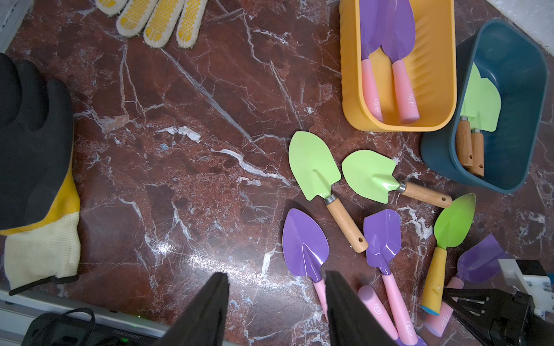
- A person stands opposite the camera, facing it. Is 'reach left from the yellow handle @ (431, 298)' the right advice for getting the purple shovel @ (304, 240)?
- No
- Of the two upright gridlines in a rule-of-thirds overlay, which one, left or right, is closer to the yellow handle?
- Right
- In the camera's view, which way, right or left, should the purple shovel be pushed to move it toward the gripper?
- Left
